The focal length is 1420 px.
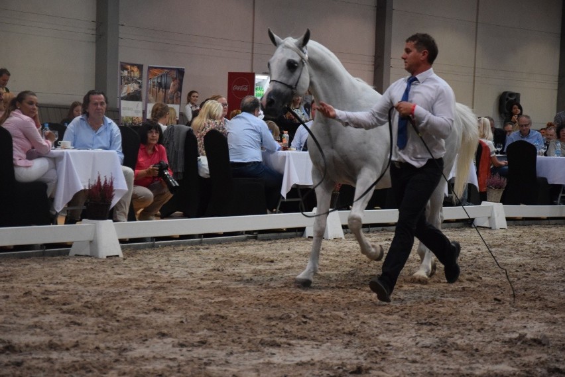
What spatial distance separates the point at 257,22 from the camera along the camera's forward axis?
32.4 meters

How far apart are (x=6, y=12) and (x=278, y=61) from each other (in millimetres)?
16095

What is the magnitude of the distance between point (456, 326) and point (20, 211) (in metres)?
5.23

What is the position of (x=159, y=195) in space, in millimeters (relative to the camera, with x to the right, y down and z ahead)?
(-1298, 70, 14975)

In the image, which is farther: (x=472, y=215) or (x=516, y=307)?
(x=472, y=215)

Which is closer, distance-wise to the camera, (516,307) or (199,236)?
(516,307)

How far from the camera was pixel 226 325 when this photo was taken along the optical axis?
740 cm

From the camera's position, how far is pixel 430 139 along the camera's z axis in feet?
29.1

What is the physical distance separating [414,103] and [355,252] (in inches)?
188

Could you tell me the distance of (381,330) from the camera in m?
7.42

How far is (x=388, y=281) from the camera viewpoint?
8664 millimetres

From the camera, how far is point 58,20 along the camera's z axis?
26.4m

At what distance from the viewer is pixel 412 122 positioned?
8761 mm

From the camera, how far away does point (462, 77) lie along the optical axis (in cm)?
4091

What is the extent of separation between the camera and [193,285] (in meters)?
9.78

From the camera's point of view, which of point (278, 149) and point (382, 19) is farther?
point (382, 19)

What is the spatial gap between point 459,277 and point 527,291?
113 centimetres

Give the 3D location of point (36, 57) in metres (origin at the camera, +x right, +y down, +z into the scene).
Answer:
(-4.52, -2.41, 26.13)

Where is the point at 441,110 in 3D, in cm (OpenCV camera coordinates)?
(98, -48, 879)

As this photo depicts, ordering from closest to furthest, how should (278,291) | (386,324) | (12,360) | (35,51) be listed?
(12,360)
(386,324)
(278,291)
(35,51)

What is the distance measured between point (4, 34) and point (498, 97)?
20.6 meters

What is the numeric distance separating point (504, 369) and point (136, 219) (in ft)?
30.8

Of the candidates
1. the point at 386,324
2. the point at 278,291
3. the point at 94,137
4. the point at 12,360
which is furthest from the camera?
the point at 94,137
